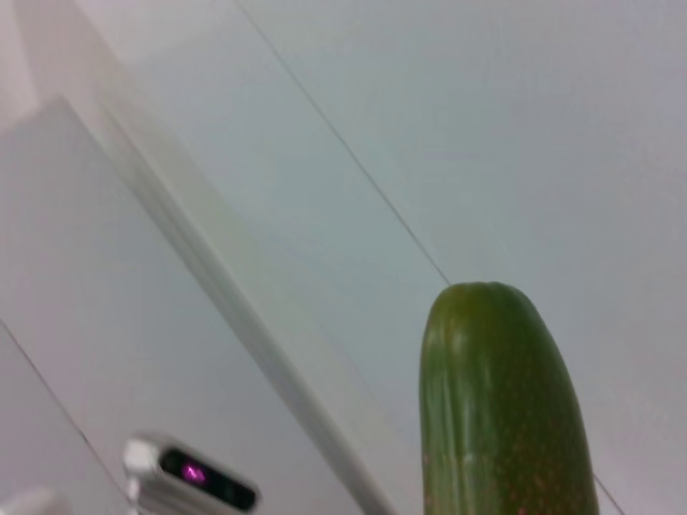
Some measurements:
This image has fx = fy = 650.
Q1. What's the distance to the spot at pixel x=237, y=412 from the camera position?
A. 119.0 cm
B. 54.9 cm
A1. A. 119.0 cm

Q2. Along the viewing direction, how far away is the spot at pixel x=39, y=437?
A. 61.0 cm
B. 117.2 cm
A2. B. 117.2 cm

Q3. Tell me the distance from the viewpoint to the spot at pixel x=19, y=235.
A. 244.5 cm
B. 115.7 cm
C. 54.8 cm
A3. B. 115.7 cm

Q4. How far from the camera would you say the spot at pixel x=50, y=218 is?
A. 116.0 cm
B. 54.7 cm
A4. A. 116.0 cm

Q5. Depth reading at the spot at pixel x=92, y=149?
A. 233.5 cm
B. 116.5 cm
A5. B. 116.5 cm

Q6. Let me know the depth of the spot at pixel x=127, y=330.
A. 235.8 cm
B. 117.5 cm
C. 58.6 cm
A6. B. 117.5 cm

